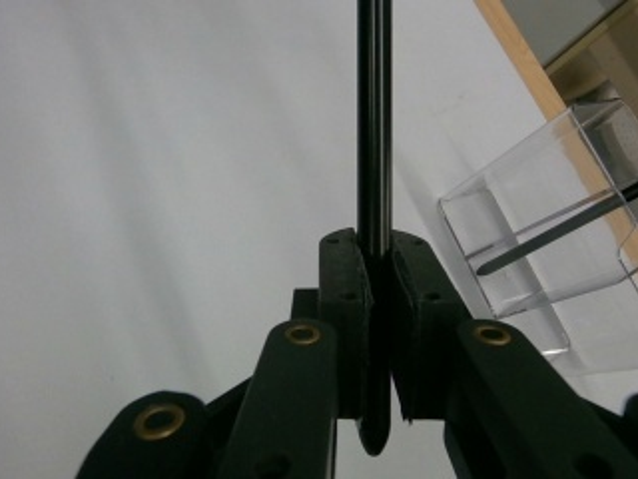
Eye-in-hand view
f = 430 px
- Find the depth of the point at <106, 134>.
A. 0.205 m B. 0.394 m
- A
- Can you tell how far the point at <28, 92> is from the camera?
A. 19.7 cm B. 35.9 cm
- A
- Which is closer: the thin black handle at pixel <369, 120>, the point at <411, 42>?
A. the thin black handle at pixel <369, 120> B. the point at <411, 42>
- A
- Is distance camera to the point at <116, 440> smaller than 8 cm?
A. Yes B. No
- A
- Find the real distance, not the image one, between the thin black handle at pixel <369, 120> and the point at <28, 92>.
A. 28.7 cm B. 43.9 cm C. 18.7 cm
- C
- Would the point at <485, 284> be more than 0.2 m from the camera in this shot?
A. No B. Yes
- B
